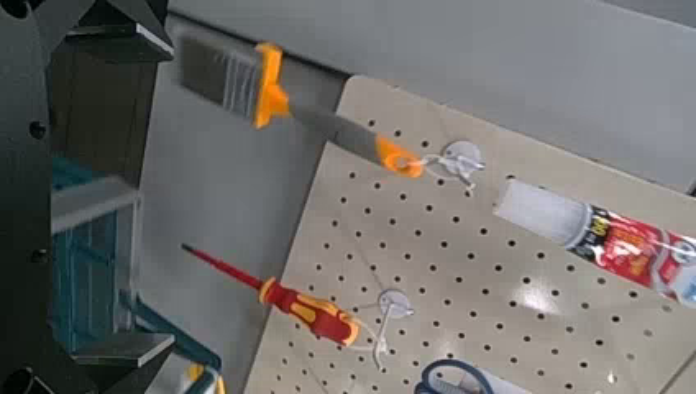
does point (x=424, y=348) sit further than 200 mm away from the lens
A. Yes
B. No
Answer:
A.
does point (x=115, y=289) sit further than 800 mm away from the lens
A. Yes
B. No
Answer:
B.
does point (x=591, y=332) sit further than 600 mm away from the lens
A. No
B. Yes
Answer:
A.
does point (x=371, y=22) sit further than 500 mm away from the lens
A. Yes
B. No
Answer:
B.
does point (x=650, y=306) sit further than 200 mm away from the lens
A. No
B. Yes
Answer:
B.
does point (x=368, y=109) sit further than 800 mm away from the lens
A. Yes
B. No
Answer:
B.
